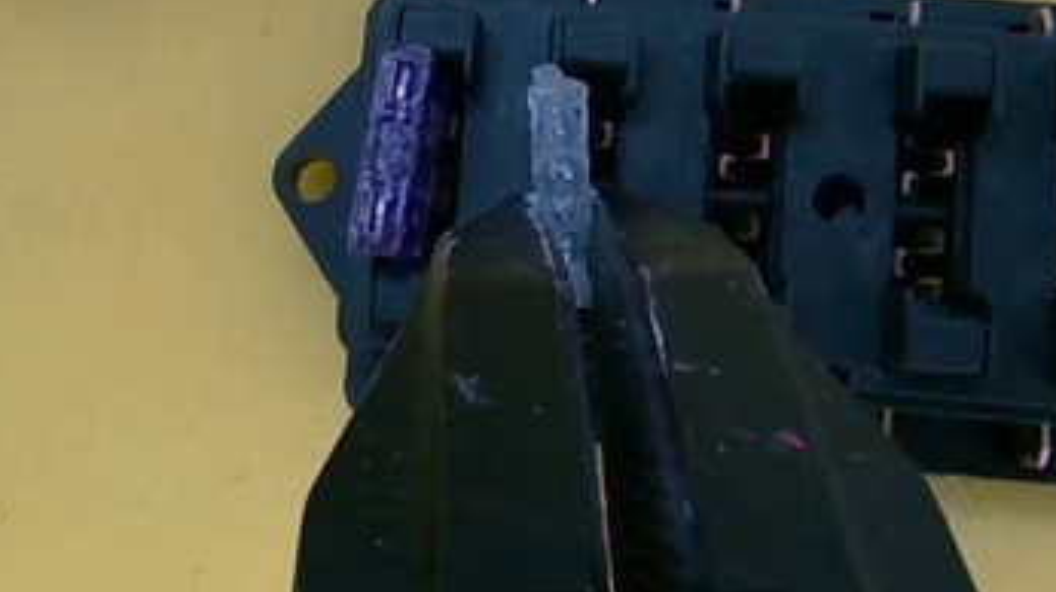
A person stands across from the camera looking straight at it. To that person, is the grey fuse at pixel x=556, y=160 on the right or left side of the purple fuse at pixel x=395, y=160?
Answer: left
Suppose a hand passes sideways just in front of the lens, blocking the grey fuse at pixel x=556, y=160 earlier than the purple fuse at pixel x=395, y=160. From which side, right or left, did it enter?
Answer: right
